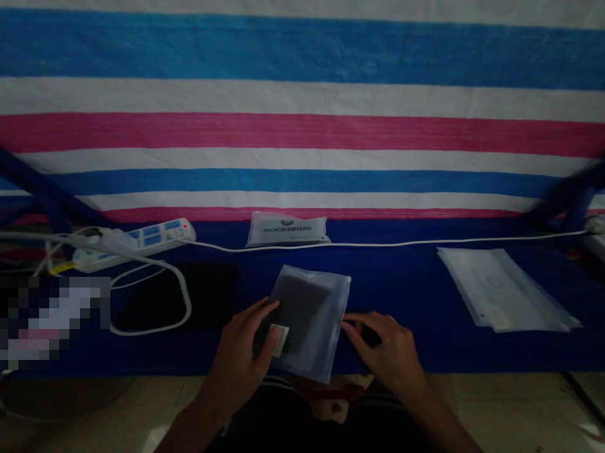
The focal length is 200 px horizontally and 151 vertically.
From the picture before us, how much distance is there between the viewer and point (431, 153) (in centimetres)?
40.8

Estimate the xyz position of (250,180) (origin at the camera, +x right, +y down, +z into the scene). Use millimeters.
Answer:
(-119, -142, 473)

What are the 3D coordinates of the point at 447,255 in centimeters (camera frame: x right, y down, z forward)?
(30.4, 8.2, 40.7)

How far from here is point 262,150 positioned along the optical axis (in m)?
0.416

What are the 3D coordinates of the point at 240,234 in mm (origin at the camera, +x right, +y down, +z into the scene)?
(-165, 31, 549)

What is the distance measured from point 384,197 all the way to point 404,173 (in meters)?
0.088

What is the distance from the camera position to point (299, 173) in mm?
457

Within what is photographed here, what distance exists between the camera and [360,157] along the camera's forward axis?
1.395 ft

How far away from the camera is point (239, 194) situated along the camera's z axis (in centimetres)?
50.4

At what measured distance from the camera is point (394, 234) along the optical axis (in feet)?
1.846

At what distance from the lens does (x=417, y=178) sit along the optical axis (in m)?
0.455

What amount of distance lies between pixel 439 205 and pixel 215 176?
0.554 meters

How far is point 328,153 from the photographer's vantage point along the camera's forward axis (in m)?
0.420

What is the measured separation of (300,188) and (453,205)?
15.55 inches

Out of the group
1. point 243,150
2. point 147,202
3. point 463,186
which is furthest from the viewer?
point 147,202

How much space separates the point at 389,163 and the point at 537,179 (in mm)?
335

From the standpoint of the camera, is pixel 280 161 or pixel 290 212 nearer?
pixel 280 161

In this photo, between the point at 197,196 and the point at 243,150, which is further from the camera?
the point at 197,196

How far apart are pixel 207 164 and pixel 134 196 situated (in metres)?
0.226

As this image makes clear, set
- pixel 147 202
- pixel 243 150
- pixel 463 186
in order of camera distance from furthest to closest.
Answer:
pixel 147 202
pixel 463 186
pixel 243 150

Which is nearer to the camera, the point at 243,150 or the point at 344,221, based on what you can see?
the point at 243,150

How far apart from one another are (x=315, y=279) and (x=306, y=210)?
24.9cm

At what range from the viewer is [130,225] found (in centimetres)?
58.1
